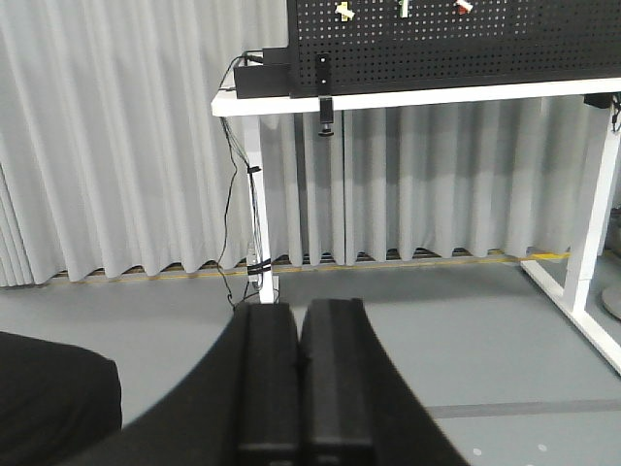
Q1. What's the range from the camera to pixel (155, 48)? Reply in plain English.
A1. Pixel (155, 48) is at a depth of 1.681 metres.

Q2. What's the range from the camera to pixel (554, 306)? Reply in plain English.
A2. Pixel (554, 306) is at a depth of 1.715 metres.

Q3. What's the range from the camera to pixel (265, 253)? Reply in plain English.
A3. Pixel (265, 253) is at a depth of 1.492 metres.

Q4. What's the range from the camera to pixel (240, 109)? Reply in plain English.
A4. Pixel (240, 109) is at a depth of 1.075 metres.

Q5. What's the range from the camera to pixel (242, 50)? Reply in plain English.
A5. Pixel (242, 50) is at a depth of 1.699 metres.

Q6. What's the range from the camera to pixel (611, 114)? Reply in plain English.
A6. Pixel (611, 114) is at a depth of 1.337 metres.

